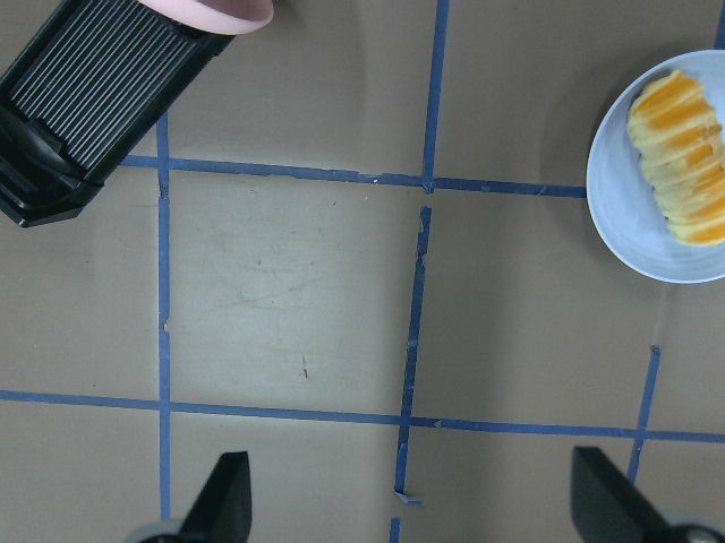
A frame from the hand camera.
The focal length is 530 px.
<question>How much greater is the camera distance to the surface at 417,432 than to the bread at 683,157?
A: 57 mm
B: 103 mm</question>
<answer>B: 103 mm</answer>
<question>Could you estimate how far the surface at 134,298 is from the camera?
A: 500 mm
B: 240 mm</question>
<answer>A: 500 mm</answer>
<question>Say whether the surface at 269,132 is located less than 700 mm from the camera that shot this.
A: No
B: Yes</question>
<answer>B: Yes</answer>
<question>camera to the surface at 334,104 distance pls
A: 984 mm
B: 464 mm</question>
<answer>B: 464 mm</answer>
<question>Can you estimate how far the surface at 295,229 is from the surface at 134,298?
A: 168 mm
B: 307 mm</question>
<answer>A: 168 mm</answer>
<question>Tell me how far into the scene the surface at 455,135 sits, measured from the camera.
A: 318 mm
B: 696 mm
C: 470 mm
D: 215 mm</question>
<answer>C: 470 mm</answer>
